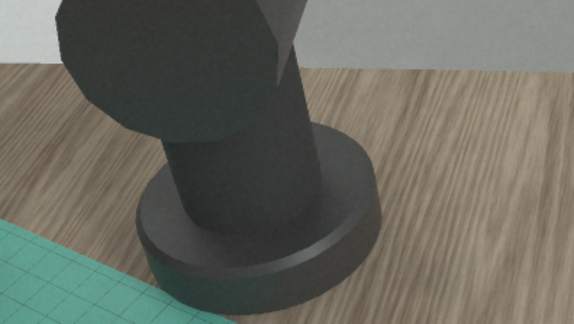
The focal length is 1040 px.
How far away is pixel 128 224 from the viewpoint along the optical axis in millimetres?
643

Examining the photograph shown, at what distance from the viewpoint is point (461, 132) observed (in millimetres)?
652

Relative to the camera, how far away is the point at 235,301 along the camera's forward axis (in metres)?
0.547

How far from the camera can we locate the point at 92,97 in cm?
49.4

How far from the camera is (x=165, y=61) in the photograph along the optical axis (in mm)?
472

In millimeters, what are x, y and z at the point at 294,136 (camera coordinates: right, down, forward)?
(4, -13, 538)

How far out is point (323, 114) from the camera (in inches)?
27.39

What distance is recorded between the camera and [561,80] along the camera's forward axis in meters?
0.675

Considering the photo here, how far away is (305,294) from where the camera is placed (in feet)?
1.802

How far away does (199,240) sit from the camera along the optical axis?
0.560 metres
